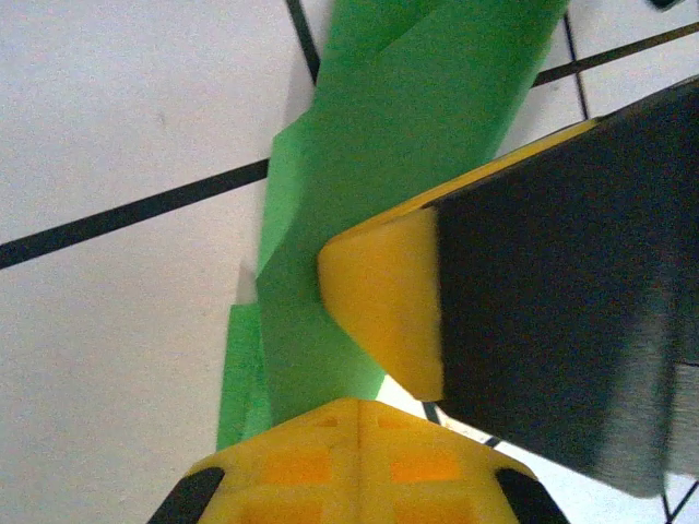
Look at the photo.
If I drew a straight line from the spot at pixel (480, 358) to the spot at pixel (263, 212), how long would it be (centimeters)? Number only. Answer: 5.6
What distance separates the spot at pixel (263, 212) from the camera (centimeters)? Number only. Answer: 9.6
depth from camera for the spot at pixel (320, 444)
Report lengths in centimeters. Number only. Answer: 7.2
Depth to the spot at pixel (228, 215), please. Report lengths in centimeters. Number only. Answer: 9.2
